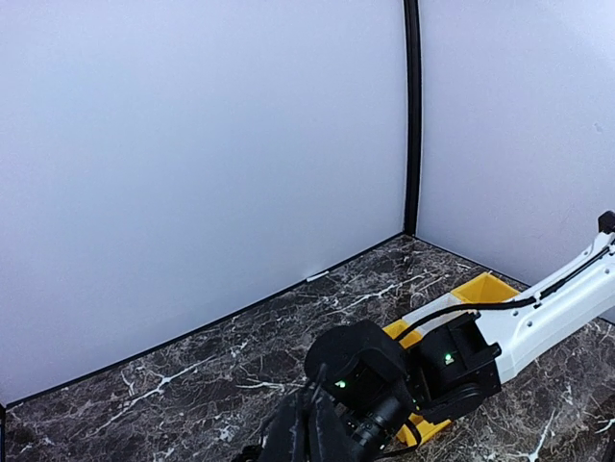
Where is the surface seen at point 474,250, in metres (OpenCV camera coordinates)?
(0.498, 0.052, 0.852)

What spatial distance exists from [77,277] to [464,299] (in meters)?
0.692

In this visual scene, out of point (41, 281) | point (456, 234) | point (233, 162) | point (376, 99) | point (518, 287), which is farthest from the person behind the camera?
point (456, 234)

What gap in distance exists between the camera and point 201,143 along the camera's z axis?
1.826 feet

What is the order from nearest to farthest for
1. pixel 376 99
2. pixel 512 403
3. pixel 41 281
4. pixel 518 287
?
1. pixel 512 403
2. pixel 41 281
3. pixel 518 287
4. pixel 376 99

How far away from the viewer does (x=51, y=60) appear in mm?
356

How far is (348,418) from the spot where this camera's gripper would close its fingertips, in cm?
21.5

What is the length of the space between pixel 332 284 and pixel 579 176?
63.7cm

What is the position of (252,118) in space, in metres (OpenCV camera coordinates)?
(-0.090, -0.215, 0.599)

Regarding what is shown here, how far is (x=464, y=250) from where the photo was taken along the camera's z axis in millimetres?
880

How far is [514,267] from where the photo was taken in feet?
2.469

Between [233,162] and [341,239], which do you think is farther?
[341,239]

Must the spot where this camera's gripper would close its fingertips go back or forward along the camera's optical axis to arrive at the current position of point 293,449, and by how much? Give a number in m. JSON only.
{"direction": "back", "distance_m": 0.028}

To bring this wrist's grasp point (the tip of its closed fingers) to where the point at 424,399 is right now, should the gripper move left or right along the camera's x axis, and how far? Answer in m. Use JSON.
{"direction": "right", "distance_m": 0.108}

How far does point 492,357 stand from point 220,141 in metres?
0.535

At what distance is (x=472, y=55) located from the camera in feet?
2.175

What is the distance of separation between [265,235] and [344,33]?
49.4 centimetres

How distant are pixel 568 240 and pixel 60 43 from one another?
3.555 feet

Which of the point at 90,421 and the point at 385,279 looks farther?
the point at 385,279

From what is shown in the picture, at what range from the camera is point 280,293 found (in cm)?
76.6

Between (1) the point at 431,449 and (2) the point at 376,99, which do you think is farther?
(2) the point at 376,99

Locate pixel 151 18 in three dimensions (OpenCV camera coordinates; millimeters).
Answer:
(-244, -351, 426)

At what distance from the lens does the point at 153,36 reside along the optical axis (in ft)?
1.444

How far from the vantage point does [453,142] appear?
806 mm

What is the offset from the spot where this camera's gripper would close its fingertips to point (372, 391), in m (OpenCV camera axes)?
(0.060, 0.081, 0.163)

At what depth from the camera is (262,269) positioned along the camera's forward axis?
2.362ft

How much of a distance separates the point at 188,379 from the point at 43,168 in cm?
42.7
